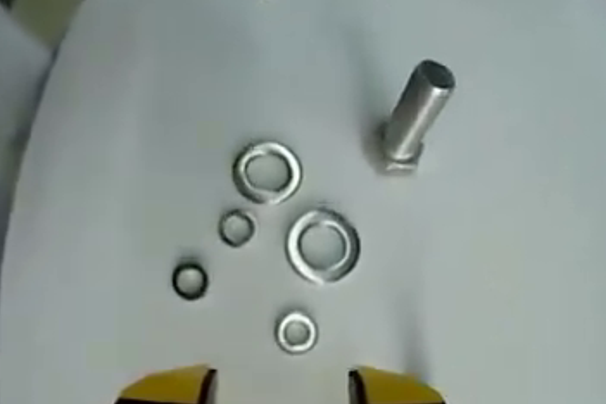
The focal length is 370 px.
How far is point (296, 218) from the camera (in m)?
0.180
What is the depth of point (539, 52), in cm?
24.4
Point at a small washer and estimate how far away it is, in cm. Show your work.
Pixel: (261, 151)
Opposite edges: (233, 173), (301, 173)
Size in pixels = 301 - 233 = 68 px
Real size ≈ 3.5 cm
Depth = focal length * real size / size in pixels = 370 * 3.5 / 68 = 19.0 cm
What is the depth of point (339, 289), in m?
0.167
